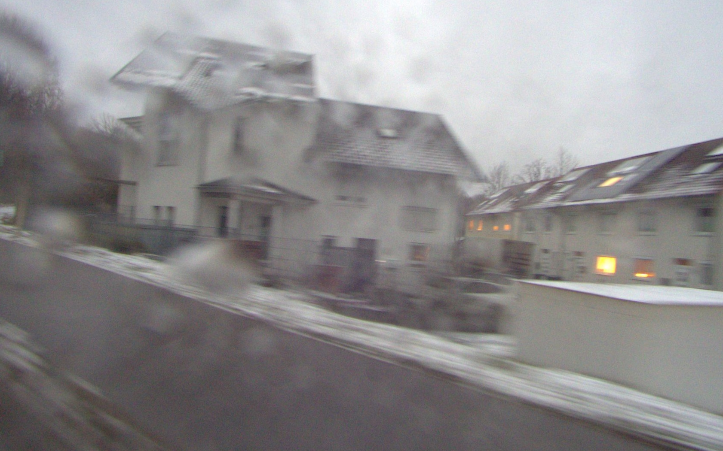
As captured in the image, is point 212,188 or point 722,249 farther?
point 722,249

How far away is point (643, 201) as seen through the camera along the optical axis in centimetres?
2465

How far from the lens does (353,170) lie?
19.1 m

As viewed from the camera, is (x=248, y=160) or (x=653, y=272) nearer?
(x=248, y=160)

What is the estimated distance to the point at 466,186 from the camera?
1905cm

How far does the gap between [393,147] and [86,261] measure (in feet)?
46.2

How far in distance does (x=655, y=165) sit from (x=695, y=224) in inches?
296

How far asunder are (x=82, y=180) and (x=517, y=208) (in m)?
32.8

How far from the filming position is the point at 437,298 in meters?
6.52

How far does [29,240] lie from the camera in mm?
11933

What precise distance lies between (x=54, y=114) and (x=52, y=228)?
37166 mm

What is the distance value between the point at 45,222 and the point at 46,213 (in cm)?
35

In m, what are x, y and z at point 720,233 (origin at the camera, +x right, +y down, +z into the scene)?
(17.73, 0.38, 20.85)

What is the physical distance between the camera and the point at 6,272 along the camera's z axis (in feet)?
24.7

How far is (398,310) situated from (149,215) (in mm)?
15289

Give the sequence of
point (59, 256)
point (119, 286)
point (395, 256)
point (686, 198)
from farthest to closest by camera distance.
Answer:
point (686, 198) → point (395, 256) → point (59, 256) → point (119, 286)

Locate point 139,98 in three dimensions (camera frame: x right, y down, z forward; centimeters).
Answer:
(-984, -544, 1899)

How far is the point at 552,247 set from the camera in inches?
1331

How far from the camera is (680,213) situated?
75.7 ft

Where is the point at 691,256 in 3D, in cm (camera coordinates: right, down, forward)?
(1739, 159, 2224)

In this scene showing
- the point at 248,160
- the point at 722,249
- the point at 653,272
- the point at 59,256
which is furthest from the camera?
the point at 653,272

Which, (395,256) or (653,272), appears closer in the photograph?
(395,256)

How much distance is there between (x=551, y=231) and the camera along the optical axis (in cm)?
3403
